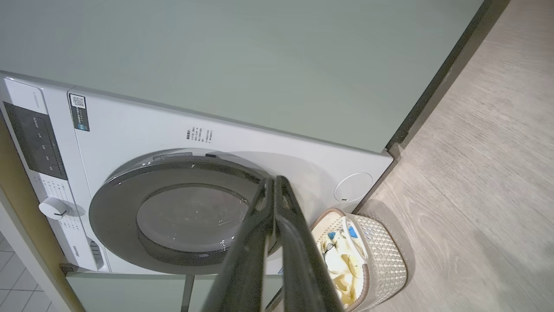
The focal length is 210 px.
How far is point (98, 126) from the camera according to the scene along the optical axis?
0.356 metres

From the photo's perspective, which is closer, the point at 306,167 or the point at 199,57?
the point at 199,57

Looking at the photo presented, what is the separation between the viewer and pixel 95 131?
36.1cm

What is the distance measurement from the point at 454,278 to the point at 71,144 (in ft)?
2.464

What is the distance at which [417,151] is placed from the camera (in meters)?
0.515

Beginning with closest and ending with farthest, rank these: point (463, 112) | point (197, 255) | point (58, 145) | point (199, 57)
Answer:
point (199, 57) < point (58, 145) < point (463, 112) < point (197, 255)

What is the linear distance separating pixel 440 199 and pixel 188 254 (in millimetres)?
670

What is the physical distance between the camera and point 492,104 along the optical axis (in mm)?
384

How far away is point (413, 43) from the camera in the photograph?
1.216 ft

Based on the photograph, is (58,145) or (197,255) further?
(197,255)

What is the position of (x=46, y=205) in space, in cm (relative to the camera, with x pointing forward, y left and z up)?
(43.1, 49.1, -10.4)

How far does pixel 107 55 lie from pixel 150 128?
0.412ft

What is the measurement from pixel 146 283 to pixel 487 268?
0.904m

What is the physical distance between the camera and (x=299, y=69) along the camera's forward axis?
36.2 centimetres

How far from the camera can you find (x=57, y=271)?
1.948ft

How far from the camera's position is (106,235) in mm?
486

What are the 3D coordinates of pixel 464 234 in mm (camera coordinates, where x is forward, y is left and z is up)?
(387, -357, -147)
